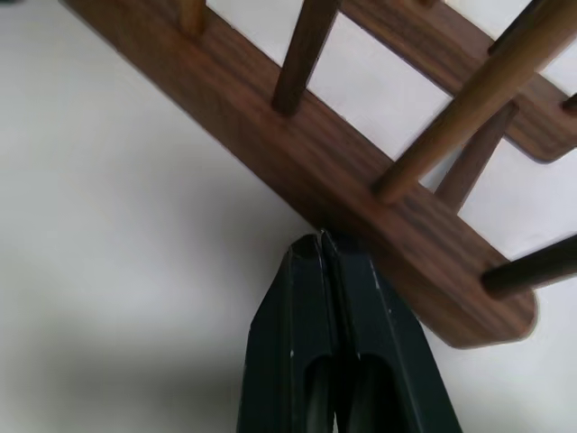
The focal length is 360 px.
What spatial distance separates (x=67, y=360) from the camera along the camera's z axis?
0.279 ft

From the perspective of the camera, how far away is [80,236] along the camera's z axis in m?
0.10

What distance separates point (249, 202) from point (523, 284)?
2.98 inches

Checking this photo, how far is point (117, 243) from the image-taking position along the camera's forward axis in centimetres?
9.9

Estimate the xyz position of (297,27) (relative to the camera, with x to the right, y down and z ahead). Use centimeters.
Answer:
(0.3, -4.2, 7.9)

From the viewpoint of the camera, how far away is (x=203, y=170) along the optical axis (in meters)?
0.11

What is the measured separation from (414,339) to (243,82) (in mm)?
79

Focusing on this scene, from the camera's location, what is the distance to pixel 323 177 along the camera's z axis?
0.308 ft

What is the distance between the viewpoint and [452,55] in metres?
0.16

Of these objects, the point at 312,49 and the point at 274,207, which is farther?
the point at 274,207

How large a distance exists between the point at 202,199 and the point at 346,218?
1.74 inches

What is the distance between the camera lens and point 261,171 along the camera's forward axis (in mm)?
110

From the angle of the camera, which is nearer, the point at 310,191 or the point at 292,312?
the point at 292,312

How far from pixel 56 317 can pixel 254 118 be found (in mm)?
72

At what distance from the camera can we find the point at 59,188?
10.1 cm

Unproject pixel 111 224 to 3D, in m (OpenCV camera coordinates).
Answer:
(-0.049, 0.002, 0.100)

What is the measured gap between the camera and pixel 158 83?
0.12 m

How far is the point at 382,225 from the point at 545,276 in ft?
0.12

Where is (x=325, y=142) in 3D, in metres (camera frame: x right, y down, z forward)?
(0.012, -0.020, 0.098)

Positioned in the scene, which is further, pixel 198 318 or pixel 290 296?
pixel 198 318

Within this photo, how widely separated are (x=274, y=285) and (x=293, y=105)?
0.05 m
